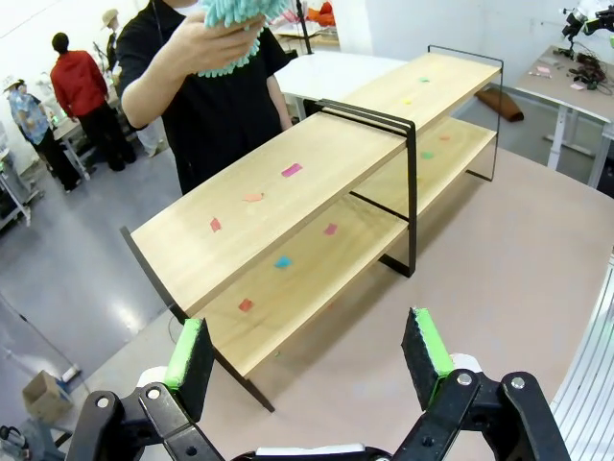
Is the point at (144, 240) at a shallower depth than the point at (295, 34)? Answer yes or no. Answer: yes
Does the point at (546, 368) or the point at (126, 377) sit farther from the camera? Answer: the point at (126, 377)
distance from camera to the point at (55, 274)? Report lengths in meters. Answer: ~2.41 metres
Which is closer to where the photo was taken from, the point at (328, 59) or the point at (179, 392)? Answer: the point at (179, 392)
